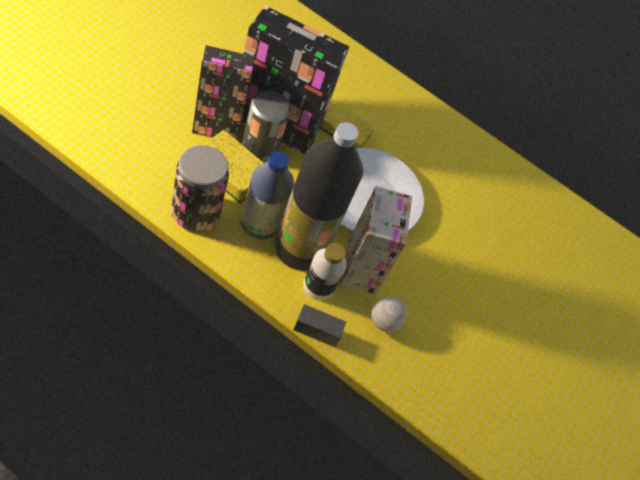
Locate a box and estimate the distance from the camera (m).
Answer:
(377,240), 1.168 m

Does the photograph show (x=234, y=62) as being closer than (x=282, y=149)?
Yes

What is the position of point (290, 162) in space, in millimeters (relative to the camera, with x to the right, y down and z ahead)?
(-53, -138, 1404)

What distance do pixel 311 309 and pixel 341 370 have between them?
0.346ft

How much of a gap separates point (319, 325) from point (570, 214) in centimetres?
57.9

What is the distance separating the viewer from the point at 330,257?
1184 millimetres

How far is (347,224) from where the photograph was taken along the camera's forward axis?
1337 mm

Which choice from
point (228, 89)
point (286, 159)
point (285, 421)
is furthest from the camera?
point (228, 89)

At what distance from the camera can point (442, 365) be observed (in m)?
1.26

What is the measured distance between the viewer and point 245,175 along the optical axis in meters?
1.32

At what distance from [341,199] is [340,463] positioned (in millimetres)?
576

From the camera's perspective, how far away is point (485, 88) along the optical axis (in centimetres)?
266.6

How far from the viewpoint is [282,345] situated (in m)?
2.01

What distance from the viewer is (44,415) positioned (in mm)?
1124

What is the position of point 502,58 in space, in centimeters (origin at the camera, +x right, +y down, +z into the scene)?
(64.0, -63.6, 276.4)

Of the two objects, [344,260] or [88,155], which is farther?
[88,155]

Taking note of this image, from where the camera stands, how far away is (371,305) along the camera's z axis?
50.76 inches

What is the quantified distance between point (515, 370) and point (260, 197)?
0.50m
